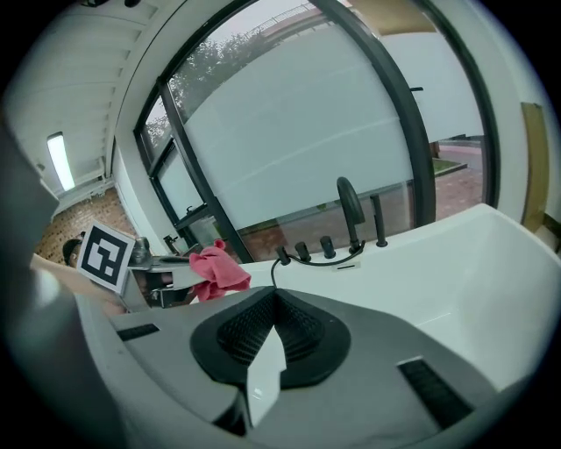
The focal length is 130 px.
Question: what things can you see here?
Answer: there's a white tub, a black faucet with knobs, a pink cloth, a black and white square marker, big windows, a ceiling light and part of a gripper.

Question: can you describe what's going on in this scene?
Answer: a fisheye view shows a white bathtub beside large frosted windows with dark frames. another gripper with a black and white marker on it is at the left, next to a bunched-up pink cloth. part of a gray gripper fills the bottom of the view.

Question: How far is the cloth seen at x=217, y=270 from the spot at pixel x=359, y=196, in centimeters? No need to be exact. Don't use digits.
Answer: ninety-one centimetres

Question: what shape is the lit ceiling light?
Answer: it's a long, thin rectangle.

